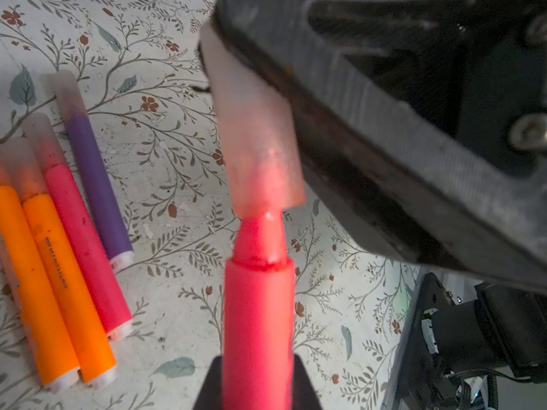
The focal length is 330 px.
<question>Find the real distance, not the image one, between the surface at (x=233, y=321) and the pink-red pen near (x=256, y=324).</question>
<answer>~0.5 cm</answer>
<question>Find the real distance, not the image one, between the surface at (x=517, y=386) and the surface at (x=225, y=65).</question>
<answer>~63.3 cm</answer>
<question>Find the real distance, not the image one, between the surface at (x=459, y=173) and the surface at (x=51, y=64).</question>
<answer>~26.8 cm</answer>
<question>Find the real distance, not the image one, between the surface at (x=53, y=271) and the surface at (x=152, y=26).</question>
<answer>~25.2 cm</answer>
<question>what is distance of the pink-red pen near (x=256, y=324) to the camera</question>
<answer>~6.6 cm</answer>
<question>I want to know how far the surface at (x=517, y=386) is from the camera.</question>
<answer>~51.2 cm</answer>
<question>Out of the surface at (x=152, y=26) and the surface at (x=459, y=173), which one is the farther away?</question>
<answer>the surface at (x=152, y=26)</answer>
